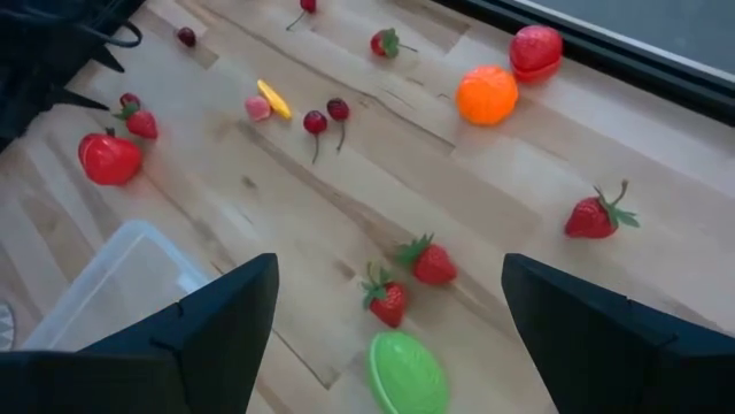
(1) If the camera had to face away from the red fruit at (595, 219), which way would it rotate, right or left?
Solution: left
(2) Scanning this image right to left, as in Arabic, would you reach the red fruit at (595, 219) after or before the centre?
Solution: before
